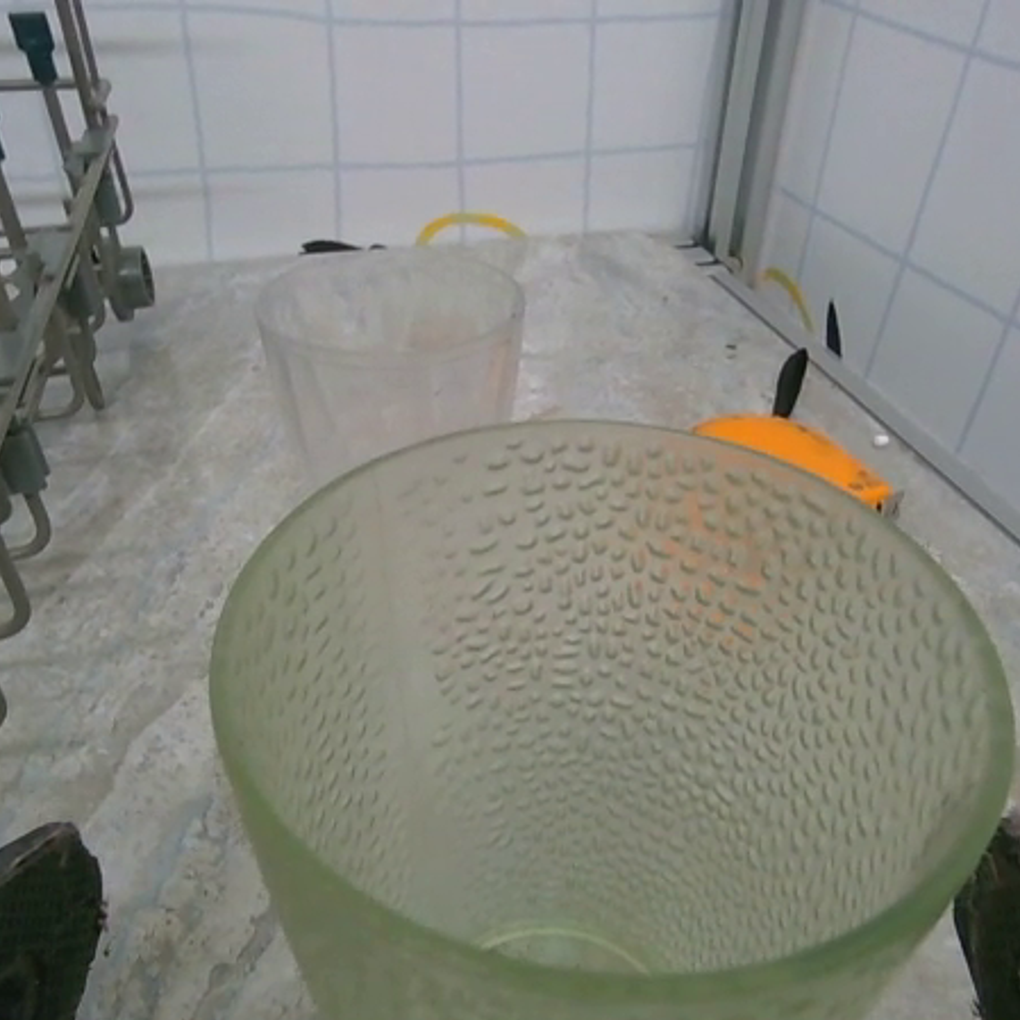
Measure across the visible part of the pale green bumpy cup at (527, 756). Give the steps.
True span ≈ 7.0 cm
Endpoints: (223, 756), (1009, 756)
Apparent span = 1009 - 223 = 786 px
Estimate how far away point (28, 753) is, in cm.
21.6
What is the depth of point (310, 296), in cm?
26.3
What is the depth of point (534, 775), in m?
0.153
